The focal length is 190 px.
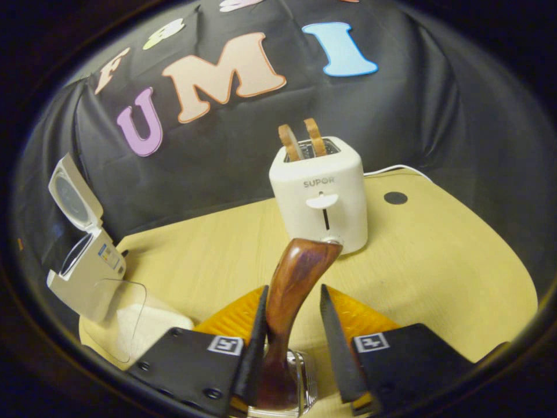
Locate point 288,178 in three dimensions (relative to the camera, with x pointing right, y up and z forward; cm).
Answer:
(1.1, 4.0, 21.3)

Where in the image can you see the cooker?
[87, 267]

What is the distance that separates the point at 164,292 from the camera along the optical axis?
294 mm

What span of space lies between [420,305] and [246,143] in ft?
1.986

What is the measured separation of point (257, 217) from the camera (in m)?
0.451

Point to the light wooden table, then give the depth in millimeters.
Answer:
[445, 273], 162 millimeters

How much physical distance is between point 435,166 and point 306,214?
570 mm

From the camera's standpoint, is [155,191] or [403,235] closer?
[403,235]

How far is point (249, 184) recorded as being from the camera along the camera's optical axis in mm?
622

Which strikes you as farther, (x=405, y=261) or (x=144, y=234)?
(x=144, y=234)

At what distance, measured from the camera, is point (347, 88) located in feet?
1.313

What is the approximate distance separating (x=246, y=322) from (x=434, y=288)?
23.4cm

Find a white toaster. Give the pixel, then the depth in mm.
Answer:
(324, 194), 211 mm

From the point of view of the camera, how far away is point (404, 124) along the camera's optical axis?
407 millimetres

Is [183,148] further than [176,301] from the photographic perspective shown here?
Yes

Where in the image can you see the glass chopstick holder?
(304, 371)

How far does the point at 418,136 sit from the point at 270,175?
0.523 meters

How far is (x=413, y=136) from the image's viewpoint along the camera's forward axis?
420 mm

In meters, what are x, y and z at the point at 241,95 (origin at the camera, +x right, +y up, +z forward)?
(-0.121, 0.390, 0.457)

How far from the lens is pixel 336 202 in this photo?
0.212 metres

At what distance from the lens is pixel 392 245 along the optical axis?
9.76 inches
